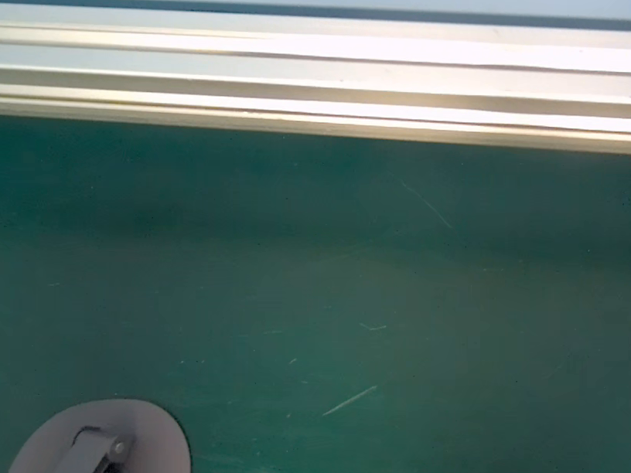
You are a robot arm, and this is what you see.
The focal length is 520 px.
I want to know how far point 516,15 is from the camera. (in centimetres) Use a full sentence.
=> Point 516,15 appears at a camera distance of 21.4 cm.
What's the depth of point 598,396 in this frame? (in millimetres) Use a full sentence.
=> Point 598,396 sits 201 mm from the camera.
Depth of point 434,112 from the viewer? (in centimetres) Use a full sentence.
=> From the viewpoint of this photo, point 434,112 is 19.1 cm away.
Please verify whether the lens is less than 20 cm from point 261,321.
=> No
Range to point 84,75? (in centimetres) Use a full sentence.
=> Point 84,75 is at a depth of 23.8 cm.
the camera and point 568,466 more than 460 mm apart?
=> No
